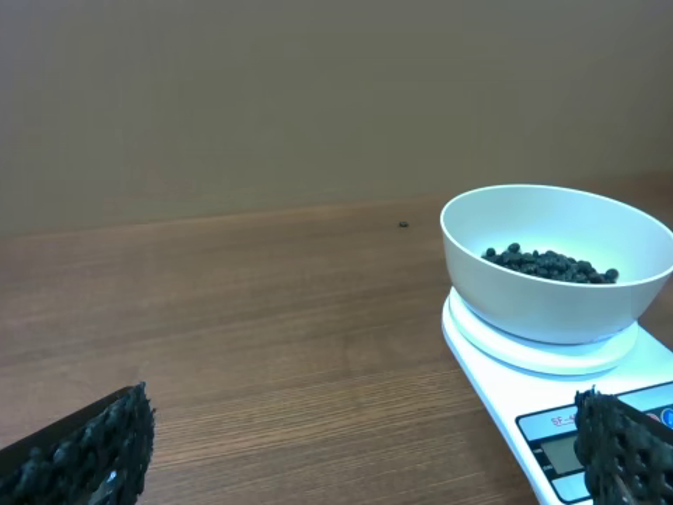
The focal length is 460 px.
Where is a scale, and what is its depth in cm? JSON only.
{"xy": [527, 376], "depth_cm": 30.6}
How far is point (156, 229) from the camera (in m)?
0.555
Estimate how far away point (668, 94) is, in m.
0.670
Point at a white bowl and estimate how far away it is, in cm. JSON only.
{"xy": [561, 219], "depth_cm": 39.9}
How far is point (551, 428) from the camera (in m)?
0.273
